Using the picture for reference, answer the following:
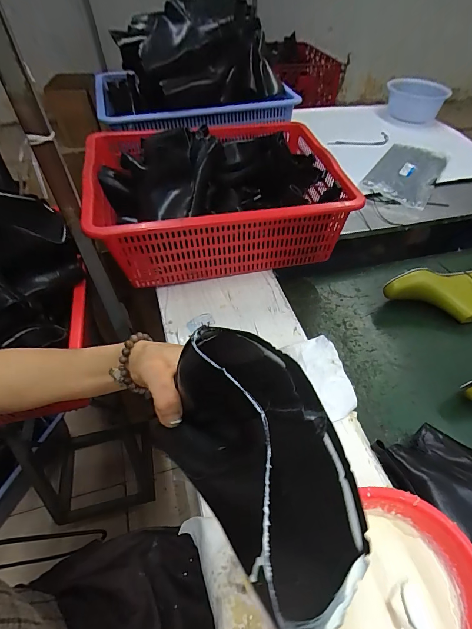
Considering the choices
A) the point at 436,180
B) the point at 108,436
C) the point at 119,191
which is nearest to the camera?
the point at 119,191

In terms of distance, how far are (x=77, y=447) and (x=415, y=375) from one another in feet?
3.881

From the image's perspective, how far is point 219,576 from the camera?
0.327 meters

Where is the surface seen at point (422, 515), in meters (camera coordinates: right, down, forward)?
(0.194, 0.209, 0.293)

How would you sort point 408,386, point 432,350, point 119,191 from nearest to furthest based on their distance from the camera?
point 408,386 → point 432,350 → point 119,191

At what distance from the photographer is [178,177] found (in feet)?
2.162

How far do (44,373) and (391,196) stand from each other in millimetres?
915

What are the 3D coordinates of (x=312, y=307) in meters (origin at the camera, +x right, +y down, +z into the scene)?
(0.161, -0.007, 0.677)

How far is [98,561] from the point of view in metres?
0.383

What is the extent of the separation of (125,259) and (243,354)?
16.23 inches

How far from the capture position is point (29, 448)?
3.183 feet

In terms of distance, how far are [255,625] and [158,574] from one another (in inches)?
6.13

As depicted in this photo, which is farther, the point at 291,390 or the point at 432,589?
the point at 432,589

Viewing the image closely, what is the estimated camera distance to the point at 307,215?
0.590m

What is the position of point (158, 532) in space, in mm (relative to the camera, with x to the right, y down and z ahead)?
(-105, 299, 421)

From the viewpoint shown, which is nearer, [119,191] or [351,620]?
[351,620]

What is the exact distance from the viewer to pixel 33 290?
56.2cm

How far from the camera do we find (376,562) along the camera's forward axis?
297mm

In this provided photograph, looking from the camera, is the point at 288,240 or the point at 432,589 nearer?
the point at 432,589

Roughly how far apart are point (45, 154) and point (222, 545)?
57.4 centimetres

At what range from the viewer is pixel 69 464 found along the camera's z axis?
1205mm

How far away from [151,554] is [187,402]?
0.292 meters

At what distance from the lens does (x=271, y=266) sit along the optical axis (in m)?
0.698
